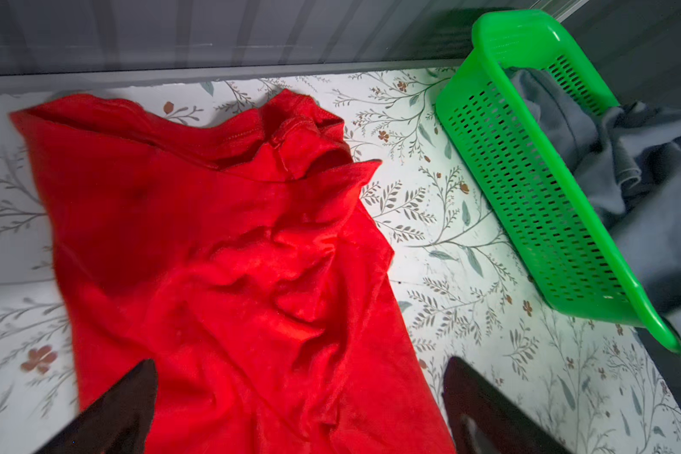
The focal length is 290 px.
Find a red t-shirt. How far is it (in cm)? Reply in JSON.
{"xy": [222, 253], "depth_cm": 20.9}
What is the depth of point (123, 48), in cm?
23.9
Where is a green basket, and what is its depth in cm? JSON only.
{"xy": [586, 281], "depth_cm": 30.6}
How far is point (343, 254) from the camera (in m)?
0.25
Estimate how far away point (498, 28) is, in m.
0.34
